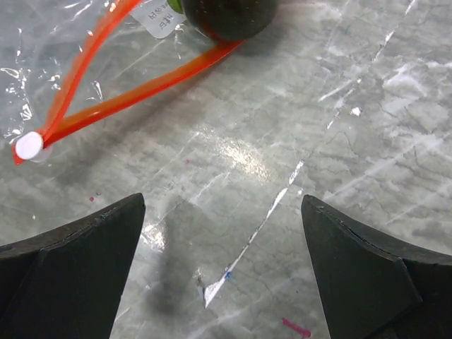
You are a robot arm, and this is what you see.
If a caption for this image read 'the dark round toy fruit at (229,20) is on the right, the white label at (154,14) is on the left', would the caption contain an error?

No

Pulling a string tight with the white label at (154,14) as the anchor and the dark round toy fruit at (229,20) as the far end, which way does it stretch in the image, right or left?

Right

